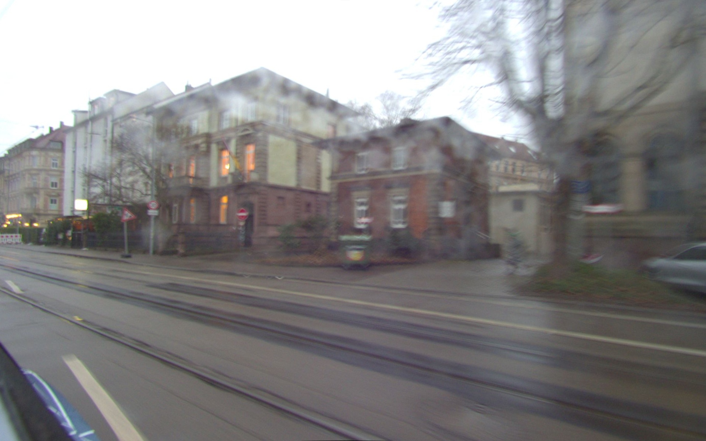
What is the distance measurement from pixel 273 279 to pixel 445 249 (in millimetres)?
10001

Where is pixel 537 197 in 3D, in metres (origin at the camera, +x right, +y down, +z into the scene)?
(15.73, -1.73, 30.32)

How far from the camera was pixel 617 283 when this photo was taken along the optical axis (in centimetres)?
934

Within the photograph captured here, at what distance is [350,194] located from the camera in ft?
75.3

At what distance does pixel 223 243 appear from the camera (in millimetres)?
29402

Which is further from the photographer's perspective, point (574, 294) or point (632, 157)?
point (632, 157)

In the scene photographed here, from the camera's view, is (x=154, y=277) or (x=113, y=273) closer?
(x=154, y=277)

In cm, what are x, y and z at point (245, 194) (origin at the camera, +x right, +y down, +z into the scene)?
(-769, -181, 2777)

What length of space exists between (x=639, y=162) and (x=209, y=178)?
2868 centimetres

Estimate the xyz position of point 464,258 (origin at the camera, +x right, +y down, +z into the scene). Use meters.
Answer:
(6.04, 2.00, 18.94)

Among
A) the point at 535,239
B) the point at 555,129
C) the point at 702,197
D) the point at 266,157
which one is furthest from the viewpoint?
the point at 535,239

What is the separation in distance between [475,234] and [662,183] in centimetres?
807

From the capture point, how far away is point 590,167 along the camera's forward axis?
986 centimetres

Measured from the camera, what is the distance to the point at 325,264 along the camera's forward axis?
1641 centimetres

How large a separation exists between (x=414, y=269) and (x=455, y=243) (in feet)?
22.1

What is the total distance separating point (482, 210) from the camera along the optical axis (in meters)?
25.2

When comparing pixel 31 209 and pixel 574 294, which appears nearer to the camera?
pixel 574 294

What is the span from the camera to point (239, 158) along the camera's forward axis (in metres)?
28.6

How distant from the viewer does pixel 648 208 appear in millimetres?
14623

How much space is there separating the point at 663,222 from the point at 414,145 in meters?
11.3

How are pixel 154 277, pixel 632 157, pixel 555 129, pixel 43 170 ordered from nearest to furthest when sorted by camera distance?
pixel 555 129
pixel 154 277
pixel 632 157
pixel 43 170

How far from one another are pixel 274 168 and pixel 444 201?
1410 centimetres

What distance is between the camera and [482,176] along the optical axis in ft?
84.6
